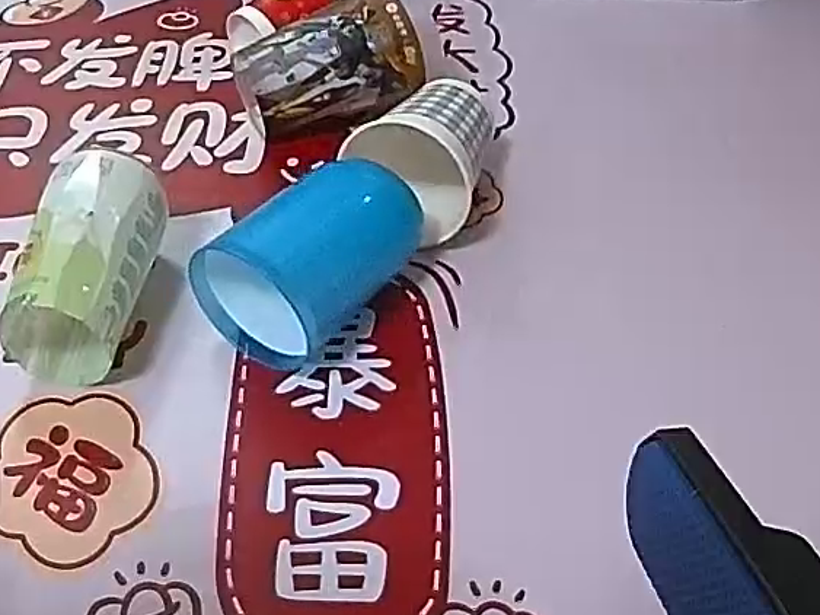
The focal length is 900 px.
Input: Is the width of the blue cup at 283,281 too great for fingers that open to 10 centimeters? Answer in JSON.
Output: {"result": false}
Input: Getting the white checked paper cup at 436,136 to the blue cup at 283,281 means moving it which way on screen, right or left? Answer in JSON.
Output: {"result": "left"}
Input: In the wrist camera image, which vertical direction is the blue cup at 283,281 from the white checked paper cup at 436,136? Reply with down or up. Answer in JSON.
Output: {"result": "down"}
